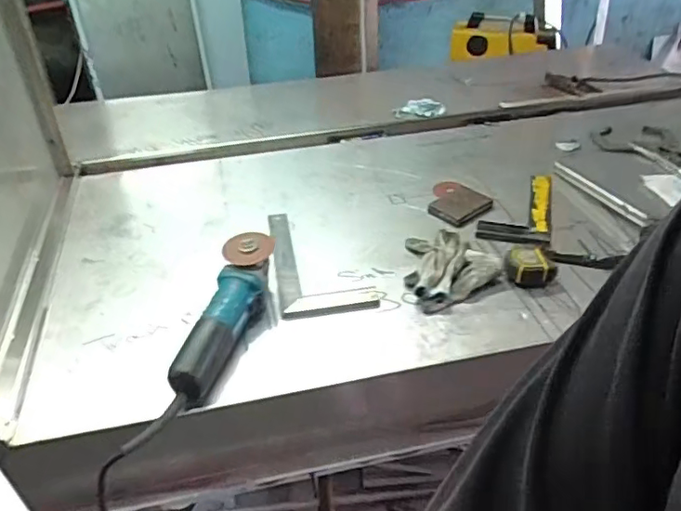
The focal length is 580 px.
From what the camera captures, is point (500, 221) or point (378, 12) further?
point (378, 12)

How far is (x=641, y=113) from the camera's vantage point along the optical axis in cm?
132.1

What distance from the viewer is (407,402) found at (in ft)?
2.740

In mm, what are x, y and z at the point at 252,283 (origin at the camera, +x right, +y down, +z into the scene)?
(-130, 42, 842)

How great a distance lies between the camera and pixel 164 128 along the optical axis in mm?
1499

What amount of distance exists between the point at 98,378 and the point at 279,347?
25.4cm

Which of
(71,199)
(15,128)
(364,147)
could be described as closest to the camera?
(15,128)

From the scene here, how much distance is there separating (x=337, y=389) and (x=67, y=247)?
583 millimetres

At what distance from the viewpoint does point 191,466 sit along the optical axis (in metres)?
0.826

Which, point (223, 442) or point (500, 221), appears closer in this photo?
point (223, 442)

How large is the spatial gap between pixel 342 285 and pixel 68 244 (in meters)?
0.514

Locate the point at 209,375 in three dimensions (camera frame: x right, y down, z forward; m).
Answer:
(-0.174, 0.159, 0.758)

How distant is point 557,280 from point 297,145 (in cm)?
66.3

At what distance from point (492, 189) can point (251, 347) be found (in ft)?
1.856

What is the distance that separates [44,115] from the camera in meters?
1.141

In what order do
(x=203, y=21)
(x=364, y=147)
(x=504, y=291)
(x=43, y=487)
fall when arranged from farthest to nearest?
(x=203, y=21), (x=364, y=147), (x=504, y=291), (x=43, y=487)

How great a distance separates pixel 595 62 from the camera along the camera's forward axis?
6.348 ft

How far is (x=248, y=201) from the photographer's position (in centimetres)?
113.5

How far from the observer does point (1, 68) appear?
1.008 meters

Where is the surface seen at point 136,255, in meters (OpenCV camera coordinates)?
(-0.356, -0.001, 0.993)

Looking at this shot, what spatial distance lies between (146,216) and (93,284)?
0.201 meters

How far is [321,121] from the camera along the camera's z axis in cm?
151.8
